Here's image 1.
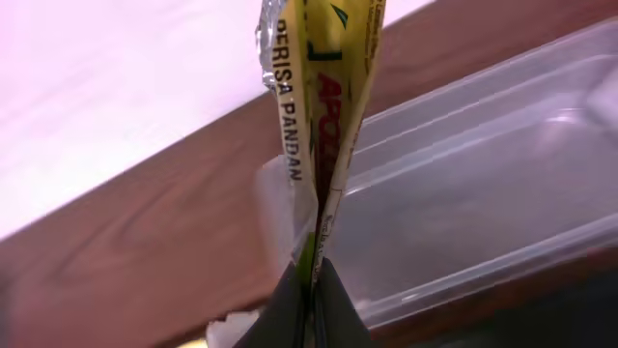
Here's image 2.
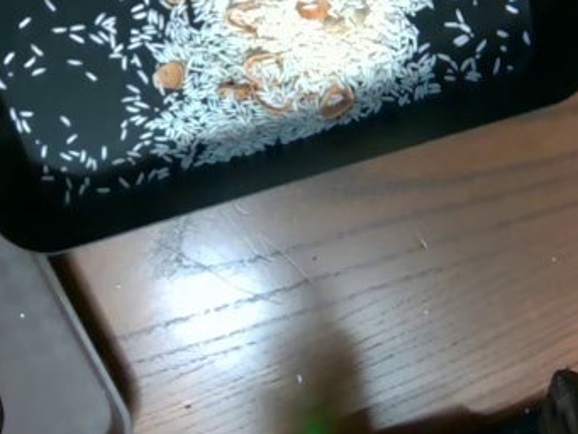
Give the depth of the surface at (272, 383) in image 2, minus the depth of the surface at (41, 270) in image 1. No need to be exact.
-3in
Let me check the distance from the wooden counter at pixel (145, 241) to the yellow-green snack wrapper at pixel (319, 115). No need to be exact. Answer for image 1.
15in
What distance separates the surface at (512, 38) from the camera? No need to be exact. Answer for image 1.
15in
